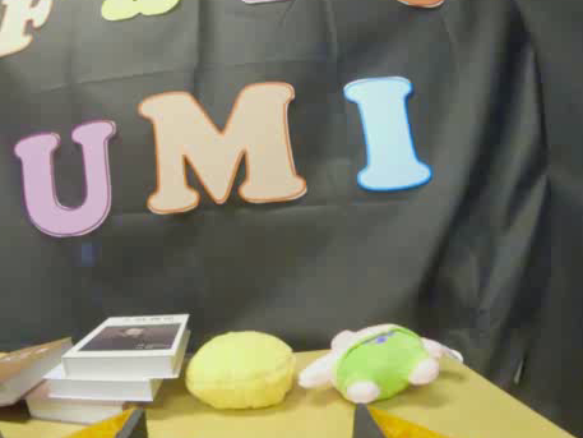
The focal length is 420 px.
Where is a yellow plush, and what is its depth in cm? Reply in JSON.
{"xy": [241, 368], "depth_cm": 57.6}
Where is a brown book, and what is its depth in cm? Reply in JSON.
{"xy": [21, 365], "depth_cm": 62.6}
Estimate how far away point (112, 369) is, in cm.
56.2
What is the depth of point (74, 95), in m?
1.072
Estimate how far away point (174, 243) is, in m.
1.066
